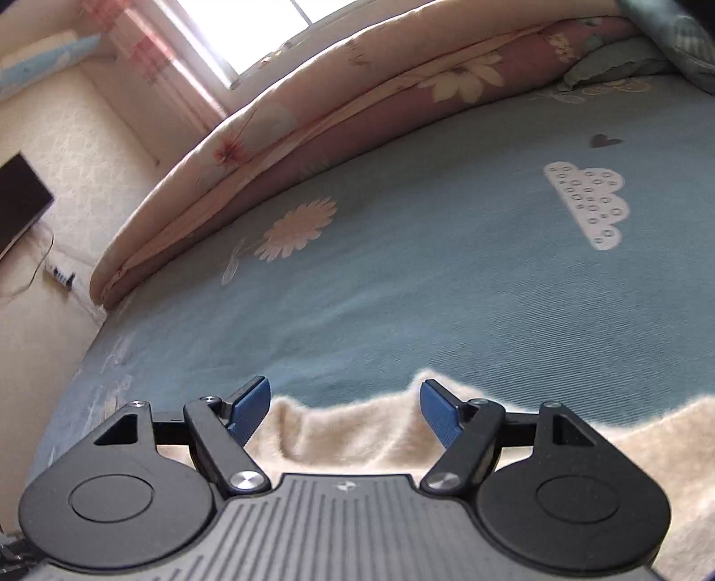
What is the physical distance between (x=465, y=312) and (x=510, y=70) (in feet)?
1.56

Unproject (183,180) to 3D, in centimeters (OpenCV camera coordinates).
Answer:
(-37.1, -29.2, 66.3)

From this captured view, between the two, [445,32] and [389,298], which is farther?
[445,32]

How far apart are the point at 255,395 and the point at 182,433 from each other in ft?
0.13

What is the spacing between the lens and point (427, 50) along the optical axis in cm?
42.0

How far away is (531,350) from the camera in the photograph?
0.562 ft

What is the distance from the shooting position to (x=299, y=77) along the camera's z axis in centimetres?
48.1

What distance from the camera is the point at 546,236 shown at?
0.705 ft

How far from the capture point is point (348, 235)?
1.189 feet

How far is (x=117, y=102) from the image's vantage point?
1680 millimetres

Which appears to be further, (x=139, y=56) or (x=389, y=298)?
(x=139, y=56)

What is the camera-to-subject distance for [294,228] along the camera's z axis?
455 millimetres

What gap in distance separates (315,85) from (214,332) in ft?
1.44

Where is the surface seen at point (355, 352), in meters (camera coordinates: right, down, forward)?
(0.007, 0.033, 0.244)

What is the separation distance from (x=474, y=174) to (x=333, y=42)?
192.4 cm

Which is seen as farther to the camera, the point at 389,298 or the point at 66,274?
the point at 66,274

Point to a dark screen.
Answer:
[20, 201]

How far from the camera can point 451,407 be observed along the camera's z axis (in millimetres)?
99
